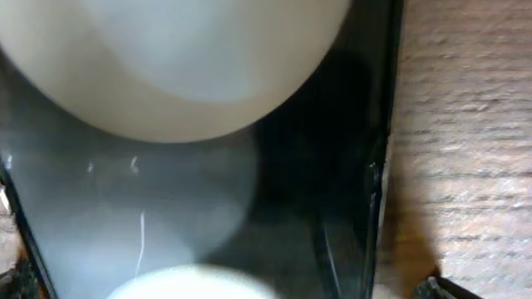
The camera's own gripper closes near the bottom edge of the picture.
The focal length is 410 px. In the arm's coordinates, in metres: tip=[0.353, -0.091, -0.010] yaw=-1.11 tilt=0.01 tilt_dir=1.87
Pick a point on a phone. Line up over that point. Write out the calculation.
Phone: pixel (227, 221)
Where the gripper would land: (230, 293)
Gap right in the image ≈ -0.001 m
Gap up in the image ≈ 0.021 m
Image right, in the arm's axes = (cos(yaw), sin(yaw)) = (cos(-1.11), sin(-1.11)) = (0.445, -0.896)
Image up, in the arm's axes = (-sin(yaw), cos(yaw)) = (0.896, 0.445)
Move = gap right × image right + gap up × image up = -0.001 × (0.445, -0.896) + 0.021 × (0.896, 0.445) = (0.018, 0.010) m
New position = tip + move = (0.353, -0.091) + (0.018, 0.010) = (0.371, -0.081) m
Length of the move = √(0.018² + 0.010²) = 0.021 m
Lined up before moving (within 0.02 m)? 0.021 ≥ 0.02, so no
